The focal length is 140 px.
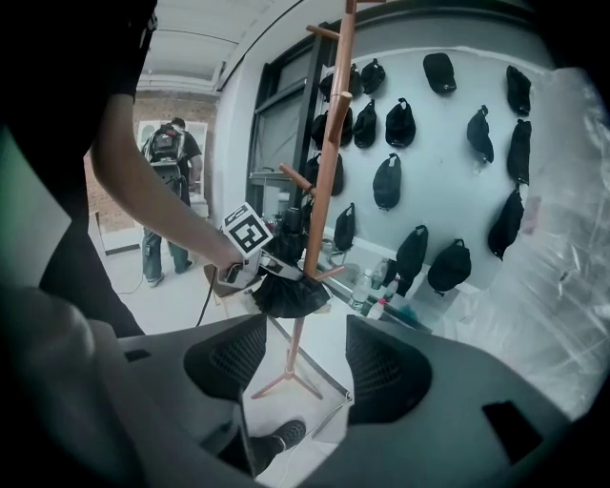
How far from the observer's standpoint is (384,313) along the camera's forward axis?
79.4 centimetres

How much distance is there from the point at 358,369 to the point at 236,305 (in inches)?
53.82

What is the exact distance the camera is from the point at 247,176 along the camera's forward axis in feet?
5.162

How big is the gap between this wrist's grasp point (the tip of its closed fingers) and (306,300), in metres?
0.213

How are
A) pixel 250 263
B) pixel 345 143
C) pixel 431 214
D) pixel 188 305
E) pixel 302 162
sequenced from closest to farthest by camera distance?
pixel 250 263 → pixel 431 214 → pixel 345 143 → pixel 302 162 → pixel 188 305

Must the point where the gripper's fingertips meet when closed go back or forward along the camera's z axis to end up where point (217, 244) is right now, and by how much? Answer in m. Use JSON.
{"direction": "forward", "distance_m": 0.132}

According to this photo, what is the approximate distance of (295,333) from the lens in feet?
1.490

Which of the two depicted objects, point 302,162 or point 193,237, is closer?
point 193,237

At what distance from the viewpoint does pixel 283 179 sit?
112.6 centimetres

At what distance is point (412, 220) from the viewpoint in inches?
23.58

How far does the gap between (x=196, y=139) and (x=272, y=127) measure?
4.517 ft

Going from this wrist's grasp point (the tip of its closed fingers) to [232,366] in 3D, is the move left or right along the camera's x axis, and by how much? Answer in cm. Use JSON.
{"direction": "left", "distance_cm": 3.3}

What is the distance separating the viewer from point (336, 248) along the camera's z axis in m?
0.902

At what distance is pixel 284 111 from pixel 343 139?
718 mm

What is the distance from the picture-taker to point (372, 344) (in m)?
0.061

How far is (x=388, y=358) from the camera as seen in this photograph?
0.049 metres

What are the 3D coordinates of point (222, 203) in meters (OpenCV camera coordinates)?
(-1.024, -0.515, 1.590)

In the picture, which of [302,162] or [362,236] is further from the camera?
[302,162]

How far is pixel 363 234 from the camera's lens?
31.74 inches

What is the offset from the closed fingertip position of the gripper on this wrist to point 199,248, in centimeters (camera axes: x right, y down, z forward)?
(-17.8, -4.8, 11.2)

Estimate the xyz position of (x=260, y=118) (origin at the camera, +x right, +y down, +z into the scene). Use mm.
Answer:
(-509, -1423, 1271)

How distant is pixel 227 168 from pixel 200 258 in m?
1.218

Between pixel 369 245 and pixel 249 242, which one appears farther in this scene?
pixel 369 245

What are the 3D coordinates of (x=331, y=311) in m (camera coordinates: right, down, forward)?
(0.155, 0.406, 0.840)

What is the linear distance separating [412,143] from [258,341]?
0.883 meters

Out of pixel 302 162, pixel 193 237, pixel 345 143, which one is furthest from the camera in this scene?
pixel 302 162

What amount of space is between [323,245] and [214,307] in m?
1.110
